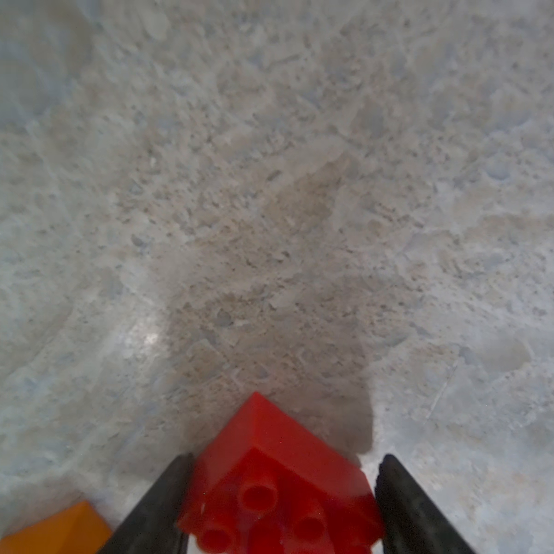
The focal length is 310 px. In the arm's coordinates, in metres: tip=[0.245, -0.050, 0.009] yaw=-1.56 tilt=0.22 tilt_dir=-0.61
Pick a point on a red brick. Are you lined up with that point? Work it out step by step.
Red brick: at (268, 447)
Spot straight below the gripper: (286, 465)
Error right in the image ≈ -0.007 m
Error up in the image ≈ 0.023 m
Image right, in the arm's axes = (cos(yaw), sin(yaw)) = (cos(-1.56), sin(-1.56)) = (0.011, -1.000)
Image up, in the arm's axes = (-sin(yaw), cos(yaw)) = (1.000, 0.011)
Move = error right × image right + error up × image up = -0.007 × (0.011, -1.000) + 0.023 × (1.000, 0.011) = (0.023, 0.007) m
New position = tip + move = (0.245, -0.050) + (0.023, 0.007) = (0.268, -0.043) m
Length of the move = √(0.023² + 0.007²) = 0.024 m
Lined up (within 0.02 m)? 0.024 ≥ 0.02, so no
